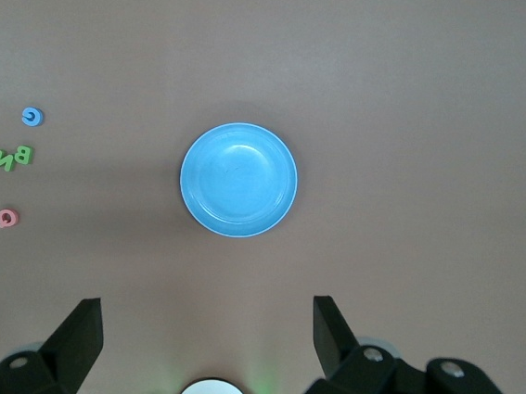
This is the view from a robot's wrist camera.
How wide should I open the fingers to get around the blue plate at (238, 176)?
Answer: 19.9 centimetres
